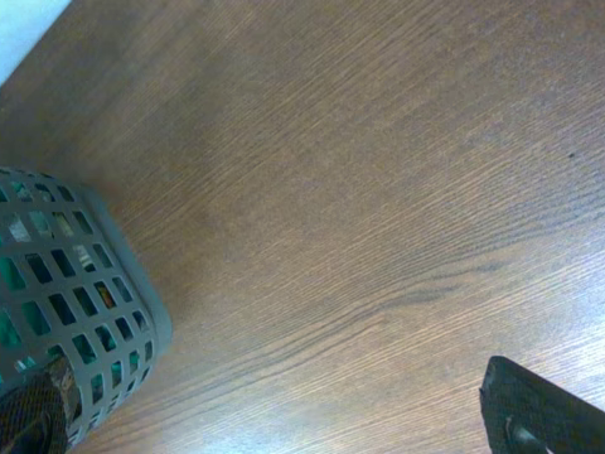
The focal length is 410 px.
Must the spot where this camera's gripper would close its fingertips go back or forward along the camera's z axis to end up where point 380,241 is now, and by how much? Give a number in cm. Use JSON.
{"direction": "forward", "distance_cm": 24.2}

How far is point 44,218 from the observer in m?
0.342

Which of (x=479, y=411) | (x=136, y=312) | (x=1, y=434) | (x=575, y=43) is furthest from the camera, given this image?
(x=136, y=312)

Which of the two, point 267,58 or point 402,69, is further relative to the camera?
point 267,58

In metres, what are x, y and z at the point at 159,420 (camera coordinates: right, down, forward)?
(-0.153, 0.207, 0.428)

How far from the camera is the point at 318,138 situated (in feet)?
1.120

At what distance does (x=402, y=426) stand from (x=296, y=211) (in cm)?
20.4

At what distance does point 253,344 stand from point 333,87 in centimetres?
24.0

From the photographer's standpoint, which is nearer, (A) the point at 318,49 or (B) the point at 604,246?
(B) the point at 604,246

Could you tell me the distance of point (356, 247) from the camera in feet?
1.127

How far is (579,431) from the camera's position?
6.8 centimetres

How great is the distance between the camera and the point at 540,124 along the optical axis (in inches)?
11.60

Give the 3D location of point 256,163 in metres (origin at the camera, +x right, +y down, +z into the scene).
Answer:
(-0.041, -0.056, 0.360)

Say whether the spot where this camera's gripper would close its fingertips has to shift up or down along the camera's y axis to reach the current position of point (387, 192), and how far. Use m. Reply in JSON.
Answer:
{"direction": "up", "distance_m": 0.062}

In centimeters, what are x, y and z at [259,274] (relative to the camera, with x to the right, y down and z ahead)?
(-4.0, 4.3, 37.2)

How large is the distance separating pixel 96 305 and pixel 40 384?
11.43 inches

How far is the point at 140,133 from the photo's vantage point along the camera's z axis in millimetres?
392

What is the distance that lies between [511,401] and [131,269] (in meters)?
0.383

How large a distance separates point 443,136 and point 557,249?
4.50 inches

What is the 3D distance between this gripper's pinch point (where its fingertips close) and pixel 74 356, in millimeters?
258

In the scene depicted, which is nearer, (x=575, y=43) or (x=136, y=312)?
(x=575, y=43)

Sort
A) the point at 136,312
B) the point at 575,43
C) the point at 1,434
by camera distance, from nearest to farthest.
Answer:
1. the point at 1,434
2. the point at 575,43
3. the point at 136,312

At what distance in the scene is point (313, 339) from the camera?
0.364 meters

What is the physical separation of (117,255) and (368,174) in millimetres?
257

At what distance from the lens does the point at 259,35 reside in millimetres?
346

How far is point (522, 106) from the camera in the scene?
296 mm

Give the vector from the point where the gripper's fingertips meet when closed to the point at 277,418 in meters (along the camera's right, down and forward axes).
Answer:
(-0.018, 0.146, 0.290)
